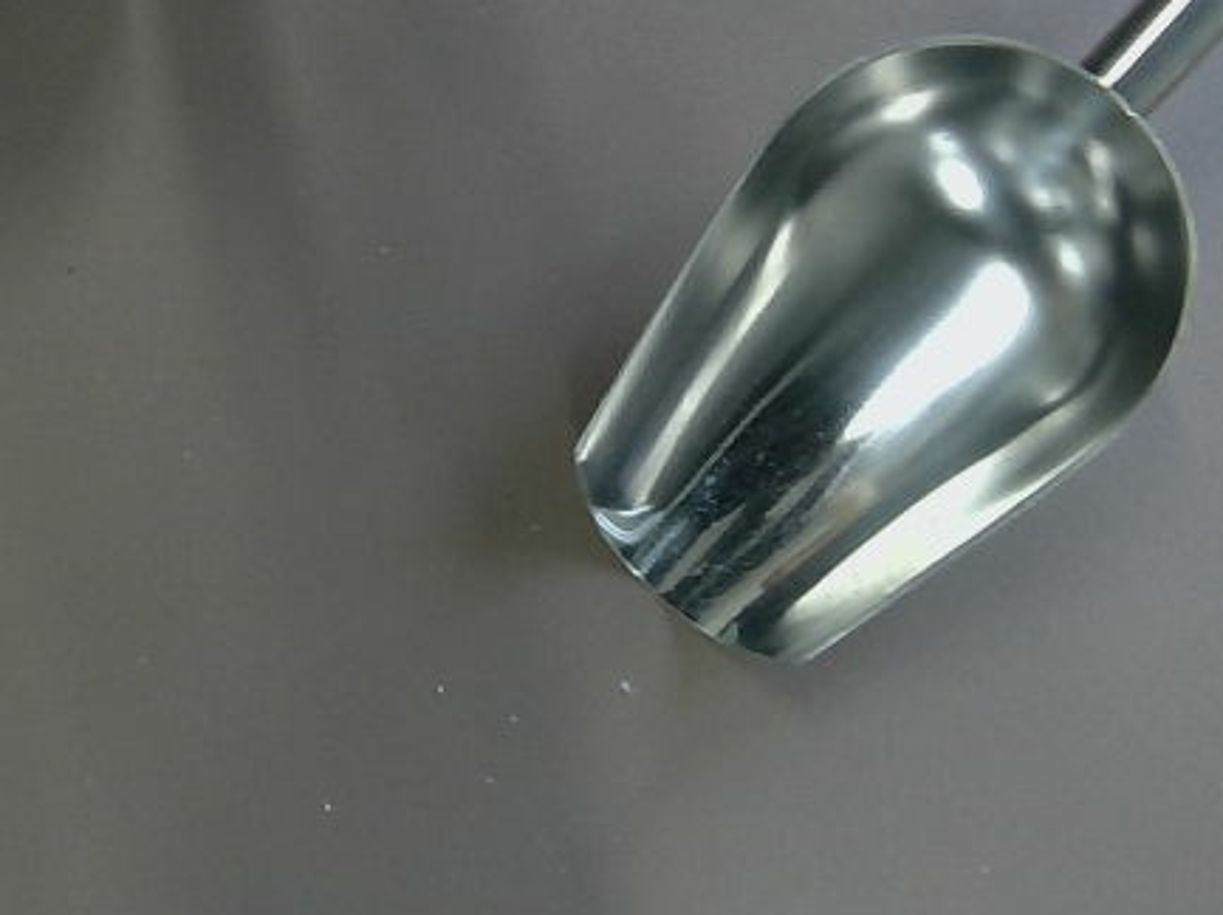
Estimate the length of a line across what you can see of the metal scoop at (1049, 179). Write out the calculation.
Actual size ≈ 8.2 cm
Edges: (892, 54), (1188, 290)
Size in pixels = √((1188 - 892)² + (290 - 54)²) = 379 px
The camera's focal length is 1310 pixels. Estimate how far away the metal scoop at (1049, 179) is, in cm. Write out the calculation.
Depth = focal length × actual size / size in pixels = 1310 × 8.2 / 379 = 28.3 cm
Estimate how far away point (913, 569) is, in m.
0.295
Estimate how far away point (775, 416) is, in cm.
29.1
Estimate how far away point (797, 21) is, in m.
0.323
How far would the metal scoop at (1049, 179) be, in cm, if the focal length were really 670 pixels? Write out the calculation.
Depth = focal length × actual size / size in pixels = 670 × 8.2 / 379 = 14.5 cm
